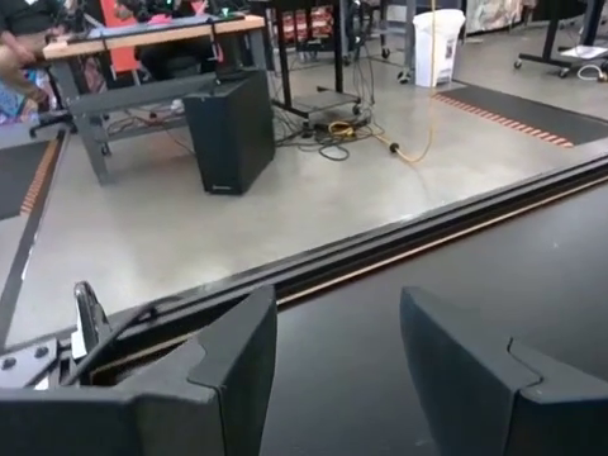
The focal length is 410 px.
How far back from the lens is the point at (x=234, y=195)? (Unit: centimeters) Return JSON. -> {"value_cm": 229.1}
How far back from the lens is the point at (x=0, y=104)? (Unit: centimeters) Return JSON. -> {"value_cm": 375.4}
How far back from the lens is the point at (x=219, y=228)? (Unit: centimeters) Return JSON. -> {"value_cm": 202.0}
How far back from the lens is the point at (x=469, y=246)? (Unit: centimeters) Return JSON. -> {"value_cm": 38.3}
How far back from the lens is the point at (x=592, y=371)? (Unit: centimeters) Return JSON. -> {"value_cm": 25.9}
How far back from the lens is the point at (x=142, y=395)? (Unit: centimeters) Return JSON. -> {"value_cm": 3.7}
